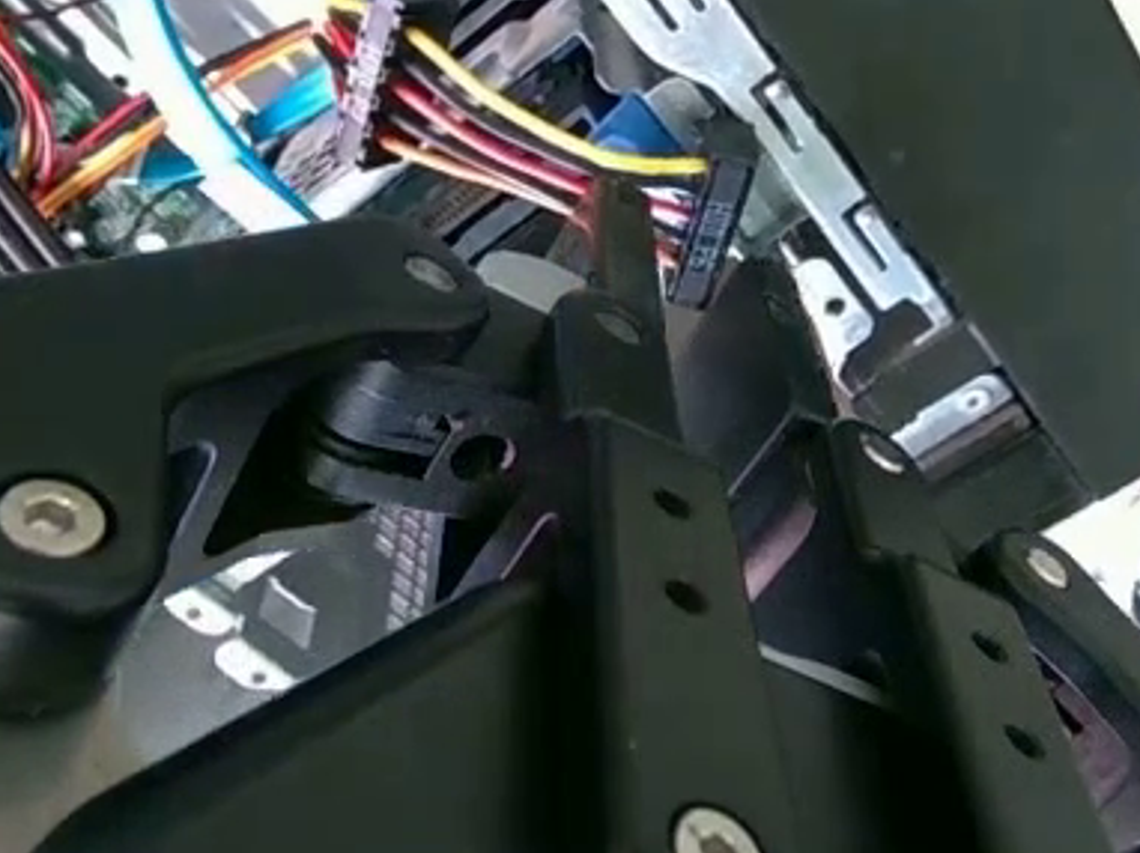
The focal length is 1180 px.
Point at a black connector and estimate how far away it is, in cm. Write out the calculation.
Position in the image: (729, 144)
Endpoints: (697, 306), (735, 119)
Apparent size = sqrt((735 - 697)^2 + (306 - 119)^2) = 191 px
Physical size: about 2.5 cm
Depth = focal length * physical size / apparent size = 1180 * 2.5 / 191 = 15.4 cm
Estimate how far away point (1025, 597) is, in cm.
11.0
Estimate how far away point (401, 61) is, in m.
0.154
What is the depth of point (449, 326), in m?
0.104
